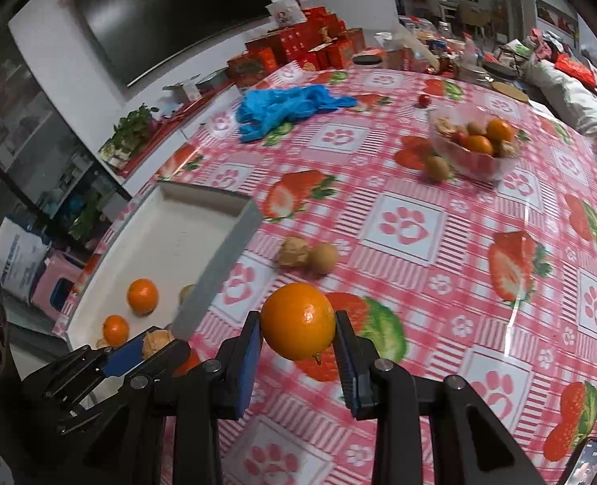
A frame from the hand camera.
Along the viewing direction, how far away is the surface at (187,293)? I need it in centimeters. I'd estimate 21.5 centimeters.
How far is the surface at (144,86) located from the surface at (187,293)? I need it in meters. About 1.868 meters.
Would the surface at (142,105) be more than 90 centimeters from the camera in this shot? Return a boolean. True
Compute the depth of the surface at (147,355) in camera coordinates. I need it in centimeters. The surface at (147,355) sits about 13.4 centimeters away.
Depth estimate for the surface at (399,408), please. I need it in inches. Maybe 2.1 inches.
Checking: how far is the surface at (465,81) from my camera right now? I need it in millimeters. It's about 422 millimeters away.
